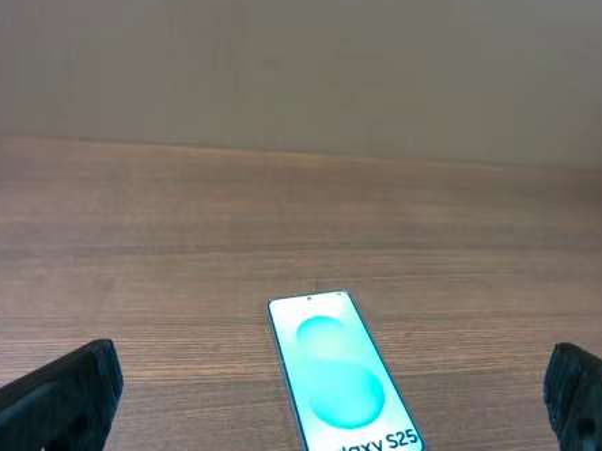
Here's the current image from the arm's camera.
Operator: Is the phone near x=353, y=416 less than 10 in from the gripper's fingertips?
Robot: yep
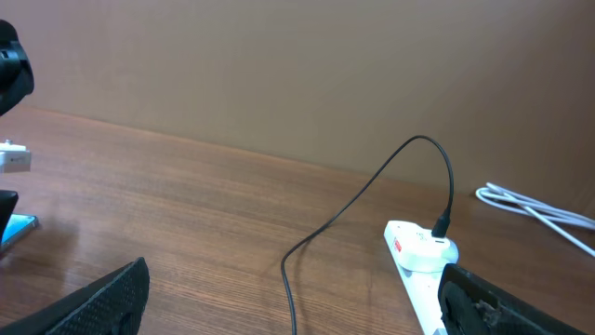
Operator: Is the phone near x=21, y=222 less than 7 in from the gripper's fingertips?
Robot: nope
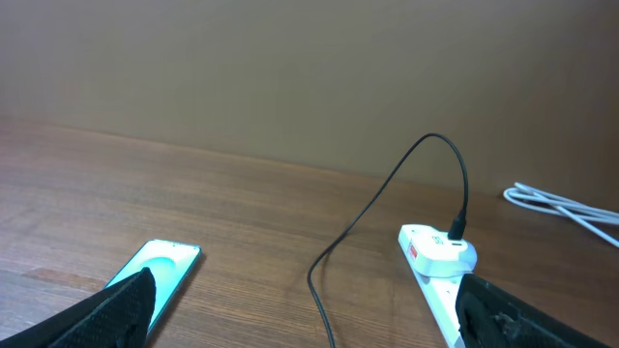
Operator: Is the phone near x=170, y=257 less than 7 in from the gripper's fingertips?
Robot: nope
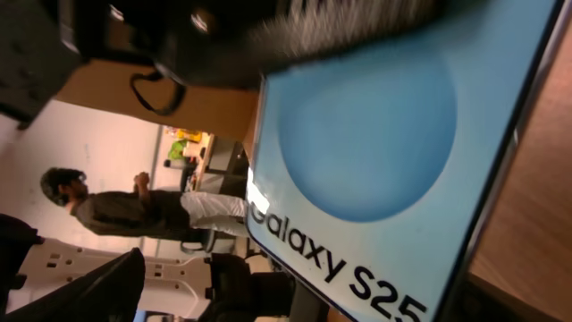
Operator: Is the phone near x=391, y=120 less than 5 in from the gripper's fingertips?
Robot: yep
